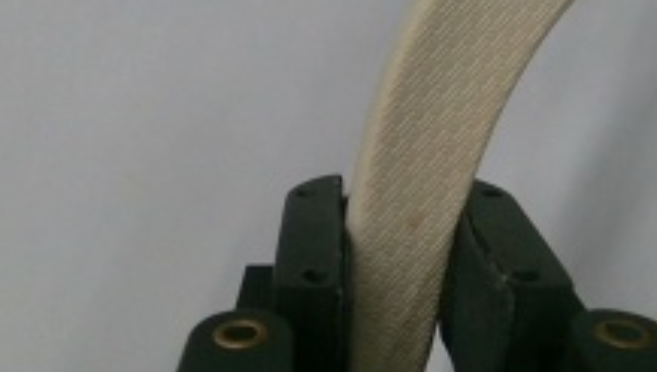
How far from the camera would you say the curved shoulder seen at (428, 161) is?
9 centimeters.

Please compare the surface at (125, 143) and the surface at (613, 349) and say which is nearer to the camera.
The surface at (613, 349).

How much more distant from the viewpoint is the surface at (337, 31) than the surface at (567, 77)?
3 centimeters.

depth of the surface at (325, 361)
8 centimeters.

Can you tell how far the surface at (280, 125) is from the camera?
20 centimeters.

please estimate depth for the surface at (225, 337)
7 centimeters.

